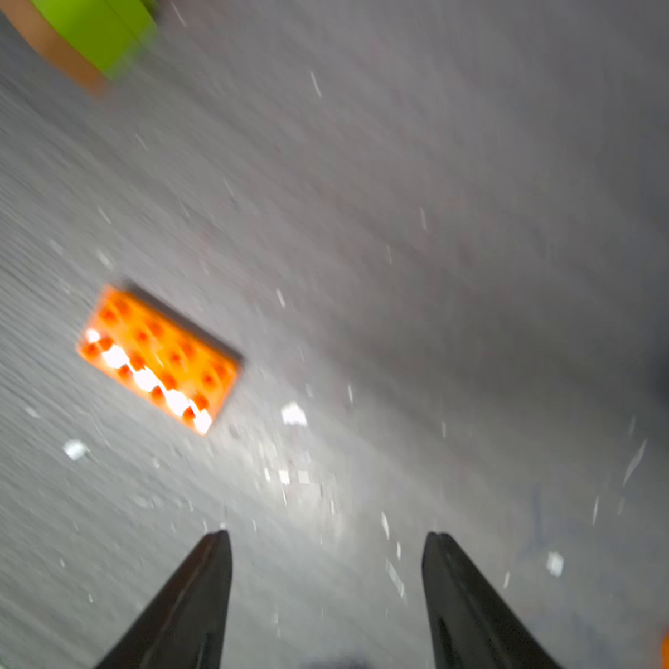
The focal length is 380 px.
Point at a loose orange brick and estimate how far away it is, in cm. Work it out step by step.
Position in the image: (159, 358)
Edges: (94, 311), (227, 399)
Apparent size = sqrt((227 - 94)^2 + (399 - 311)^2) = 159 px
Physical size ≈ 6.7 cm
Distance from the camera = focal length * physical size / apparent size = 380 * 6.7 / 159 = 16.0 cm
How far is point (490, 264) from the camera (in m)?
0.158
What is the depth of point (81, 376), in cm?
17.4
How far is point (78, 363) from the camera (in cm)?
17.3
